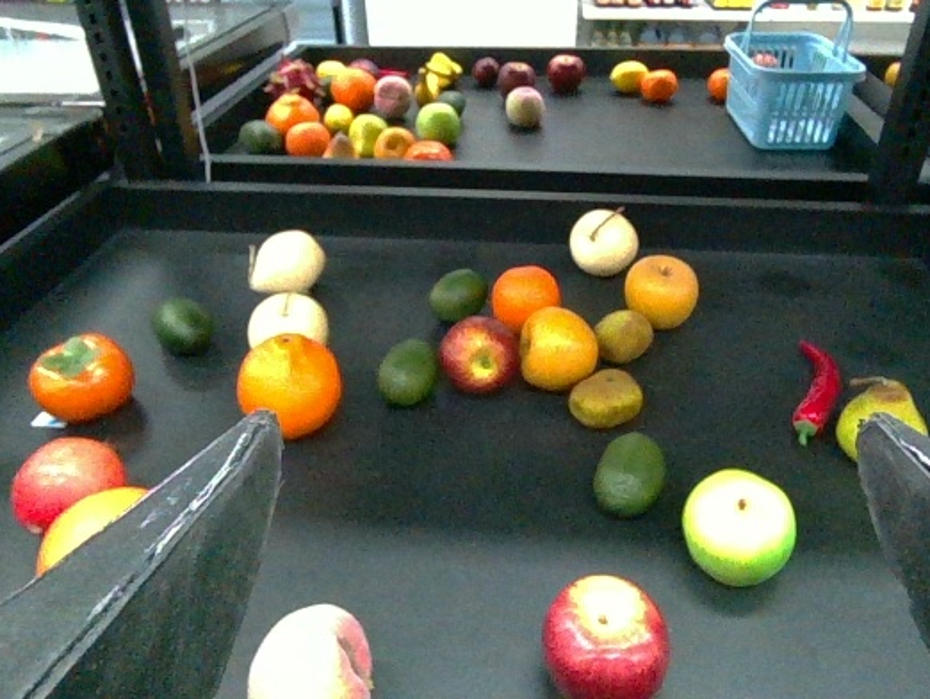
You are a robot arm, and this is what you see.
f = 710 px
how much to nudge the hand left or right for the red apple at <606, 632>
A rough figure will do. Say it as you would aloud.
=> Right by fifty-six millimetres.
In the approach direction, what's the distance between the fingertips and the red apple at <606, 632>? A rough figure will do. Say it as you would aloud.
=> Two hundred four millimetres.
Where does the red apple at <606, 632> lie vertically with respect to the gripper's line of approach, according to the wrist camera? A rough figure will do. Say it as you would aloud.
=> Down by three hundred fifty-four millimetres.
